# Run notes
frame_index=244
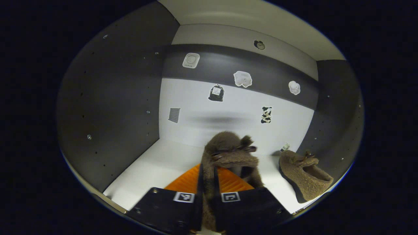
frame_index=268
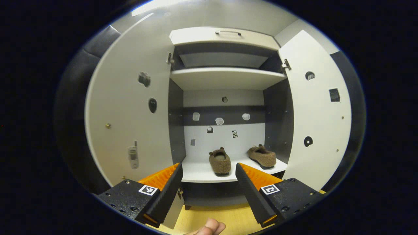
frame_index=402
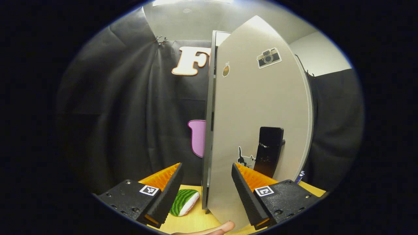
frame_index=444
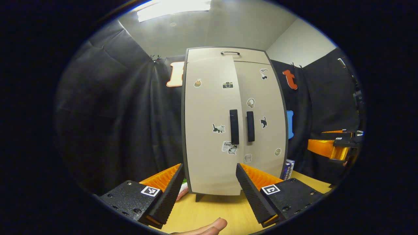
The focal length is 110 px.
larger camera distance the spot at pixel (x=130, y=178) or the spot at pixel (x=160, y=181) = The spot at pixel (x=130, y=178)
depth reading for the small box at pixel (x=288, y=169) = 46.7 centimeters
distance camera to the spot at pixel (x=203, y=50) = 51.4 centimeters
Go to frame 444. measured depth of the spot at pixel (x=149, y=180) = 8.2 centimeters
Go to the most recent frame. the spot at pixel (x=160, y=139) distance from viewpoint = 77.5 centimeters
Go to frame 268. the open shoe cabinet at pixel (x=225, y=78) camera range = 40.4 centimeters
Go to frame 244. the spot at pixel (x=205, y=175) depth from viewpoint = 11.2 centimeters
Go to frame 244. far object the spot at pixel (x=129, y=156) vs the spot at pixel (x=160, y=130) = The spot at pixel (x=160, y=130)
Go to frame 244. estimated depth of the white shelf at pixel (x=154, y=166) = 18.5 centimeters
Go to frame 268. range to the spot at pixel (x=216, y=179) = 32.0 centimeters
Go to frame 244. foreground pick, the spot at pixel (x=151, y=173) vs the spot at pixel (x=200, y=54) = The spot at pixel (x=151, y=173)
